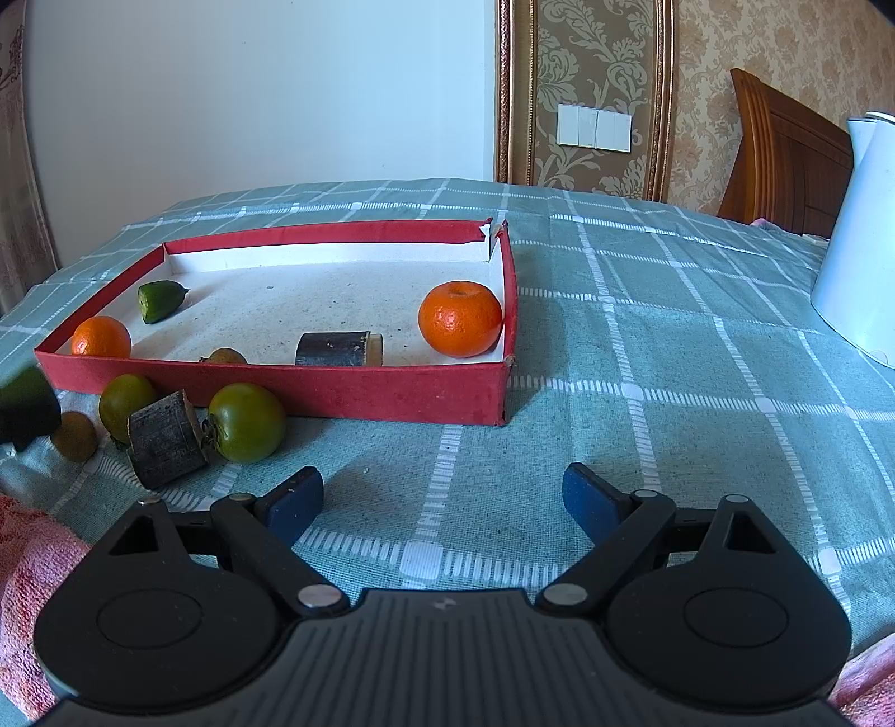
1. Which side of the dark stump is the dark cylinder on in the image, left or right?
right
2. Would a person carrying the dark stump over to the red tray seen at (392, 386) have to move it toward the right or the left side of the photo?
right
